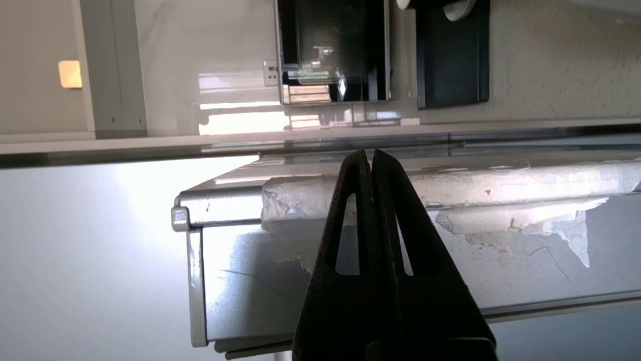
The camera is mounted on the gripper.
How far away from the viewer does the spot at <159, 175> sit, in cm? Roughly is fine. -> 68 cm
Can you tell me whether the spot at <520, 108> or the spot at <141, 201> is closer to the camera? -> the spot at <520, 108>
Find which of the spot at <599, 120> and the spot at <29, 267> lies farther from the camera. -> the spot at <29, 267>
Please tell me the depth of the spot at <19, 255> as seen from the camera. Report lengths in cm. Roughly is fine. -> 71 cm
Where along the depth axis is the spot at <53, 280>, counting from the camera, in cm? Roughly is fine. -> 71 cm
